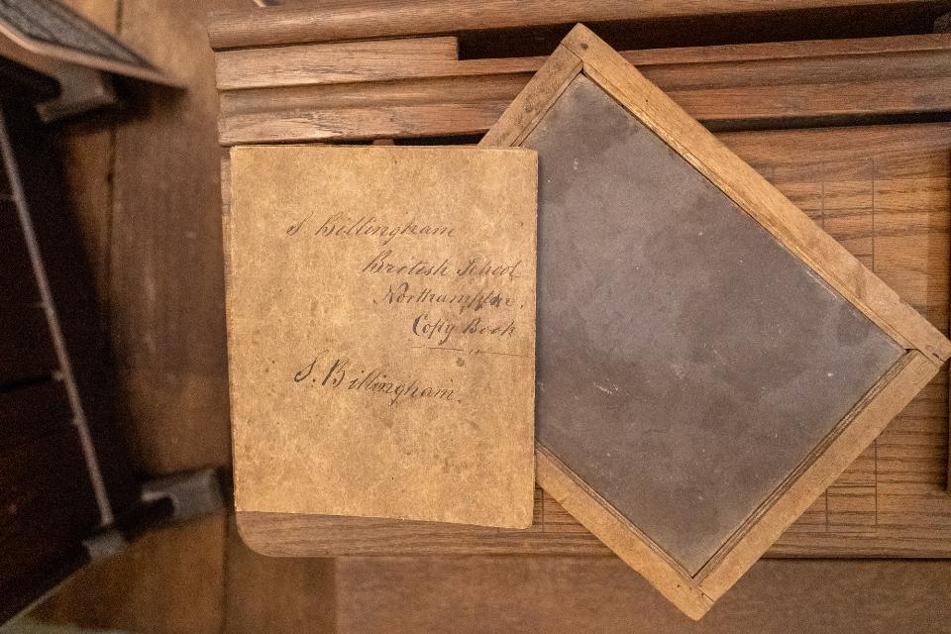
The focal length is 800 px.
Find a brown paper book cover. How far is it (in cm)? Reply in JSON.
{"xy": [382, 330], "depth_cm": 43.5}
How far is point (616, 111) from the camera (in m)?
0.42
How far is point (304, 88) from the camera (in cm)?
44.7
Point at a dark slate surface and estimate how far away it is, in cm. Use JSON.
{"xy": [679, 334], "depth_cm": 42.7}
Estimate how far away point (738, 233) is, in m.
0.42
